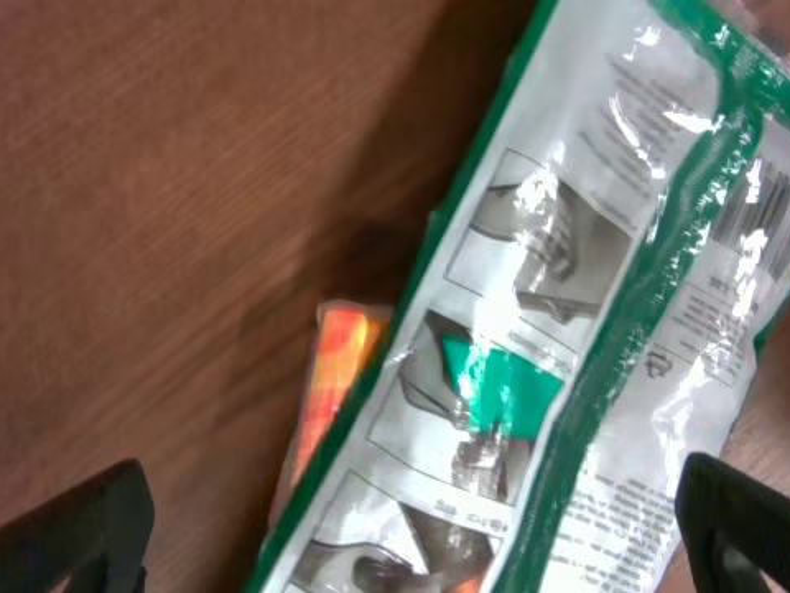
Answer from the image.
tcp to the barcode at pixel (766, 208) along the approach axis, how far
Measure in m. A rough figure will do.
roughly 0.10 meters
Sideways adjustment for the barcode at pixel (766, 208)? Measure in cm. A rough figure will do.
11 centimeters right
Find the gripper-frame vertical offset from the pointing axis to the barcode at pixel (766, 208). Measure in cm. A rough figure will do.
2 centimeters up
